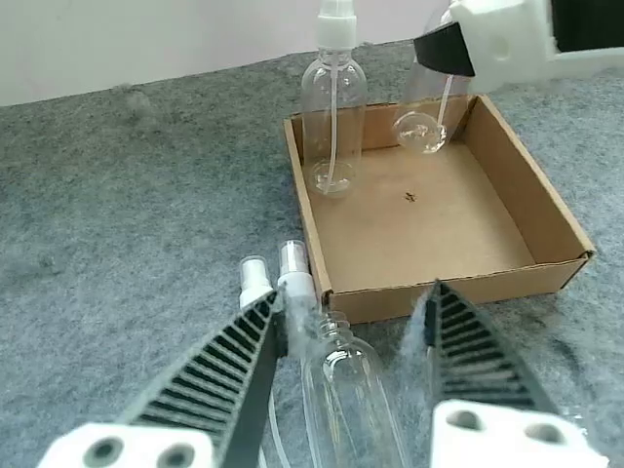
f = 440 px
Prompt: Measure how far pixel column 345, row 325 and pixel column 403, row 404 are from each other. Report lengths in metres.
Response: 0.050m

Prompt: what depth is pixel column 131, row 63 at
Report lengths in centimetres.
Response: 40.4cm

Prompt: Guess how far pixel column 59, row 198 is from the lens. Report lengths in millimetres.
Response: 326mm

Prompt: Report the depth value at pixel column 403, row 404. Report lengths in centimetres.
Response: 23.2cm

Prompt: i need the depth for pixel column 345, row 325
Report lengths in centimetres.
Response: 24.5cm

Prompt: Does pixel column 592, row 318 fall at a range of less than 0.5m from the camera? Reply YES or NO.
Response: YES

